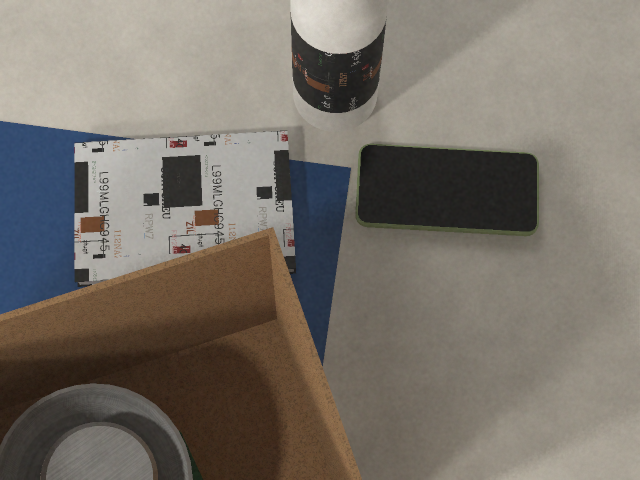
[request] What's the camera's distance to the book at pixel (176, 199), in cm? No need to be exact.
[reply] 107 centimeters
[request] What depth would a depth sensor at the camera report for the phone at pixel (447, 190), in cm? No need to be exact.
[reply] 108 centimeters
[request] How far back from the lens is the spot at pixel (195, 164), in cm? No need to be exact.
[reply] 108 centimeters
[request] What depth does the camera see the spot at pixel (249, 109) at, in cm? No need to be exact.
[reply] 111 centimeters
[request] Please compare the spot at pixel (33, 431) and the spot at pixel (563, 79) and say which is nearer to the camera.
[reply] the spot at pixel (33, 431)
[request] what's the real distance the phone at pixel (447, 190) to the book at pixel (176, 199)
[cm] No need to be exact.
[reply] 24 centimeters
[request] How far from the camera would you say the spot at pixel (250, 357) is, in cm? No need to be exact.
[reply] 104 centimeters
